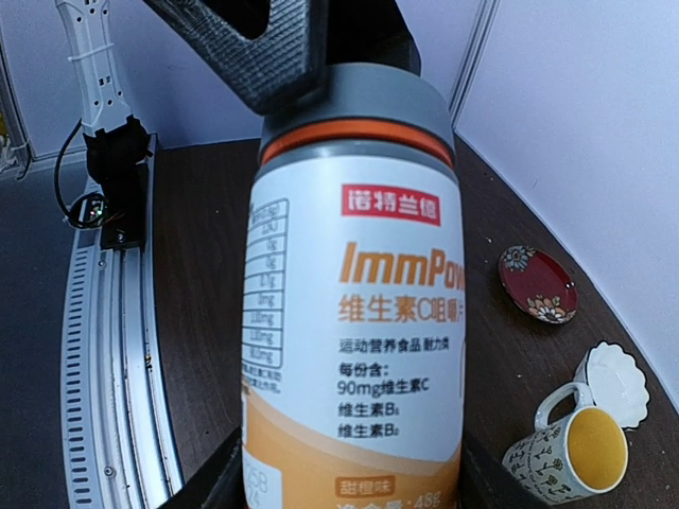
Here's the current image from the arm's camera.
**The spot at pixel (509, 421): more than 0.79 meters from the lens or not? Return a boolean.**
False

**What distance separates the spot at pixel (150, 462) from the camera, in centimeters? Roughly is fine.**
28

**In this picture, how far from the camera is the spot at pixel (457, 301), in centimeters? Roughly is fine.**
7

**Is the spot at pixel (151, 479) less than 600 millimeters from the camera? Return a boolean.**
True

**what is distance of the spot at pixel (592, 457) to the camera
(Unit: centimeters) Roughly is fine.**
27

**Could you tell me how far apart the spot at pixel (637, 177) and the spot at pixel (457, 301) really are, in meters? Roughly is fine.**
0.65

